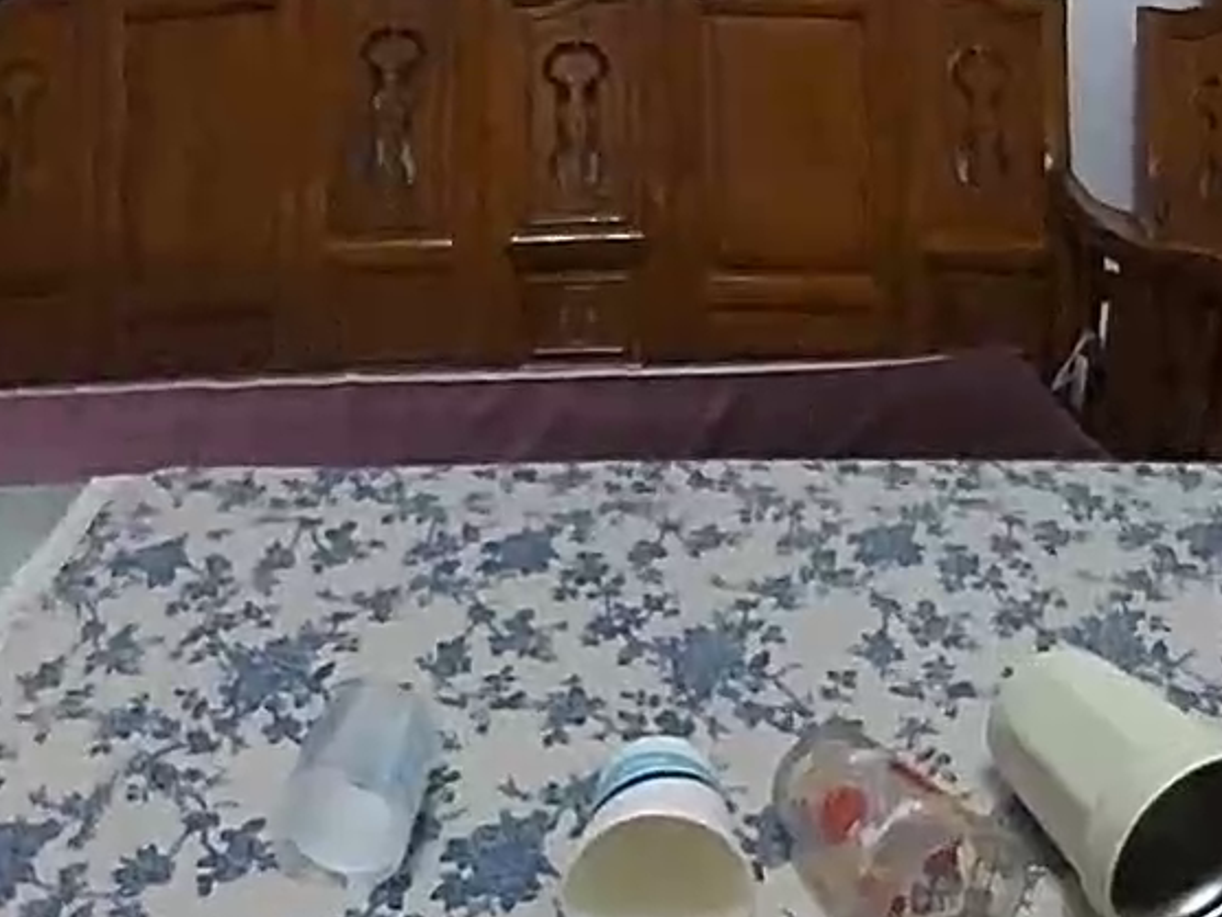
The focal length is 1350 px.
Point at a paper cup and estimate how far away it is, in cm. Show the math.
Position in the image: (654, 885)
Endpoints: (563, 886), (735, 832)
Apparent size = sqrt((735 - 563)^2 + (886 - 832)^2) = 180 px
True size ≈ 6.7 cm
Depth = focal length * true size / apparent size = 1350 * 6.7 / 180 = 50.2 cm
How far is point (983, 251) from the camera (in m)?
1.577
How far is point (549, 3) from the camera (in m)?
1.486
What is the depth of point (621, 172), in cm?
153.9
